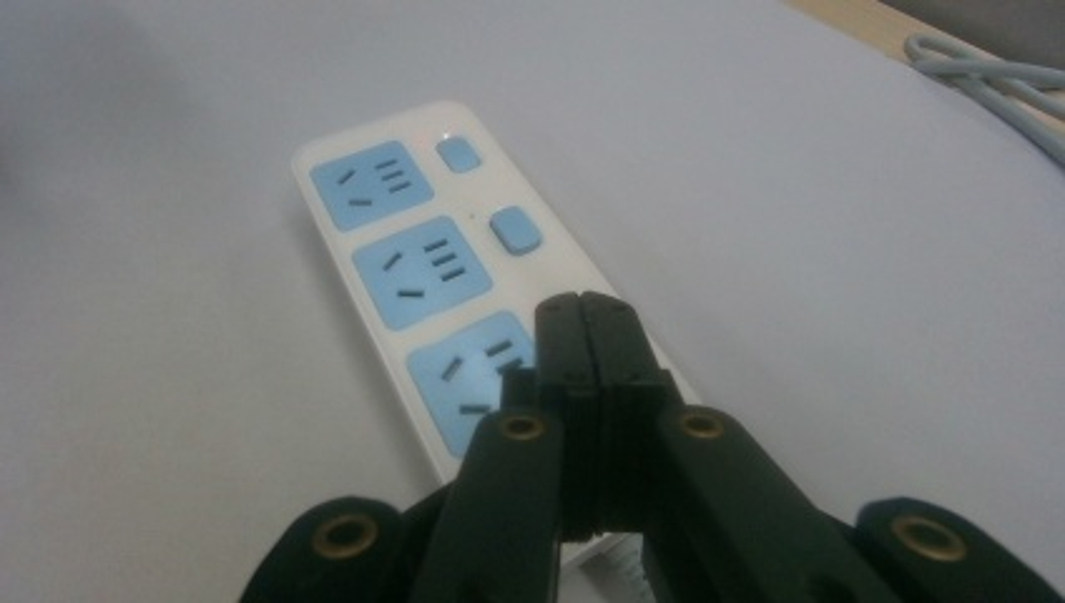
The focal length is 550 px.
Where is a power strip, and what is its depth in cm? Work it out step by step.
Position in the image: (453, 247)
Endpoints: (365, 319), (558, 222)
Size in the image = √((558 − 365)² + (319 − 222)²) = 216 px
Physical size ≈ 6.9 cm
Distance = focal length × physical size ÷ size in the image = 550 × 6.9 ÷ 216 = 17.6 cm
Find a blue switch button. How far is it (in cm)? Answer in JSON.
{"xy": [516, 229], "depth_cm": 17.7}
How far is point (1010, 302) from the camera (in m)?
0.208
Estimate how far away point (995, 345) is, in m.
0.198
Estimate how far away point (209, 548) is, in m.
0.151
